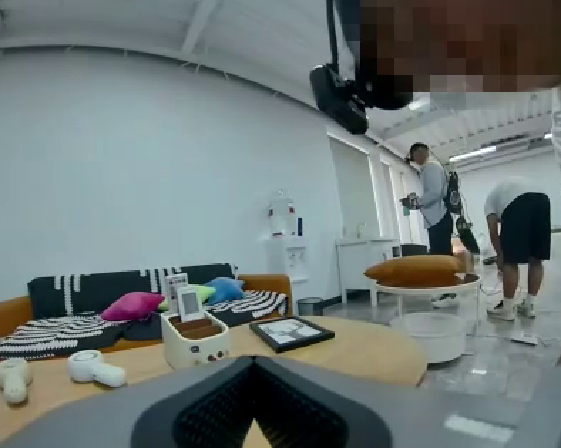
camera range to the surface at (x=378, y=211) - 13 ft
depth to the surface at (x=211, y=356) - 1 ft
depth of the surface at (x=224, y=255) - 6 ft
